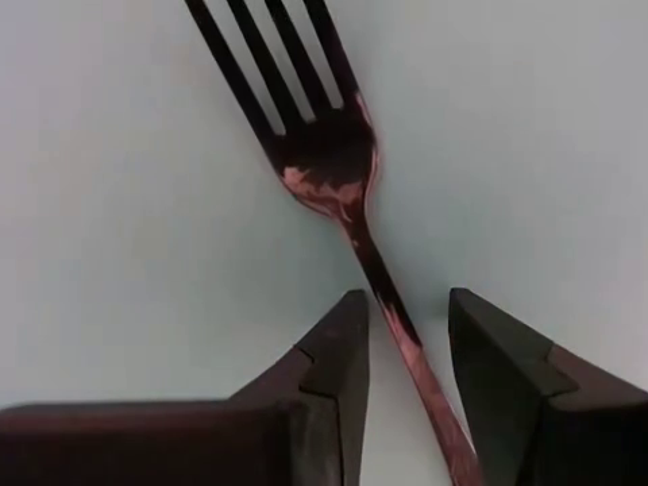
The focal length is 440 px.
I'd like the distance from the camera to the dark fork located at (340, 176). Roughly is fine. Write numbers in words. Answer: ten centimetres
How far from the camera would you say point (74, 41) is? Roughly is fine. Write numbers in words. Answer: ten centimetres
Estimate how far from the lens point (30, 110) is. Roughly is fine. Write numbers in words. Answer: ten centimetres
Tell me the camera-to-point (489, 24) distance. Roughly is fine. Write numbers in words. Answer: nine centimetres
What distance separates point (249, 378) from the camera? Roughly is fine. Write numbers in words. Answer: eleven centimetres
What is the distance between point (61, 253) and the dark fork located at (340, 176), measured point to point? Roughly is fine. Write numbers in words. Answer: seven centimetres
